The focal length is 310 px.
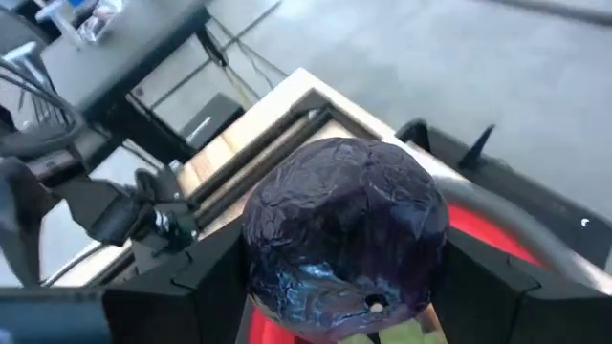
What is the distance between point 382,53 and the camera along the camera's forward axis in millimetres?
1740

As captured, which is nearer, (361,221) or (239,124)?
(361,221)

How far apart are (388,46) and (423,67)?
29.4 centimetres

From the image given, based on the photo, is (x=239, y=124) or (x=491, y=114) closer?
(x=239, y=124)

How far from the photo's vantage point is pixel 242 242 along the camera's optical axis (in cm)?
8.8

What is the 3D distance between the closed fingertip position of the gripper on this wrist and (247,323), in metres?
0.137

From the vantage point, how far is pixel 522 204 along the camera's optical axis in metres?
0.669

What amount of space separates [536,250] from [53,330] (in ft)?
0.623

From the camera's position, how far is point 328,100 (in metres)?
0.560

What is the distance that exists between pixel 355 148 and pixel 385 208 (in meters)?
0.020

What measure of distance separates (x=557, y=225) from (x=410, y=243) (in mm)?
732

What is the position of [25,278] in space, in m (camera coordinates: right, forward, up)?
(-0.177, 0.194, -0.066)

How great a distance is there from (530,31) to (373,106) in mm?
772

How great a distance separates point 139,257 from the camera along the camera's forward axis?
1.774 ft

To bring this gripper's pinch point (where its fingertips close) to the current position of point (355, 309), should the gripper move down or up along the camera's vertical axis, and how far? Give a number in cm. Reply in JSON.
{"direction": "down", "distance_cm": 1.8}

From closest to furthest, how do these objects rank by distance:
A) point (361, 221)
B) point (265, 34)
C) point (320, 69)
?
point (361, 221) < point (320, 69) < point (265, 34)

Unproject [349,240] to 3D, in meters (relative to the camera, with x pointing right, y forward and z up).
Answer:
(0.011, 0.077, -0.017)

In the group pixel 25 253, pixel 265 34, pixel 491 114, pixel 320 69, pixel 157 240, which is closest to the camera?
pixel 25 253

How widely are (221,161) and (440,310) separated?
22.50 inches

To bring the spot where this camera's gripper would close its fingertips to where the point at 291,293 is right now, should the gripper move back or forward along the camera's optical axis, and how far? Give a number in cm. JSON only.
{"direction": "back", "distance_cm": 2.6}

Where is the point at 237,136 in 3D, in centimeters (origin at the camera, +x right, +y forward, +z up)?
(-14.1, 63.7, 7.7)

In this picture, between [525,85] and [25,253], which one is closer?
[25,253]

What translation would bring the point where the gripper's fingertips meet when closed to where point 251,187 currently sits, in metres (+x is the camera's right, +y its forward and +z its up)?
(-0.109, 0.443, -0.006)

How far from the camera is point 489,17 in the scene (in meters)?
1.559

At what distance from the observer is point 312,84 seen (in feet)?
2.044

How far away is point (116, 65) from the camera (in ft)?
2.413

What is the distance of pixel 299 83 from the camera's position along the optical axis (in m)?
0.645
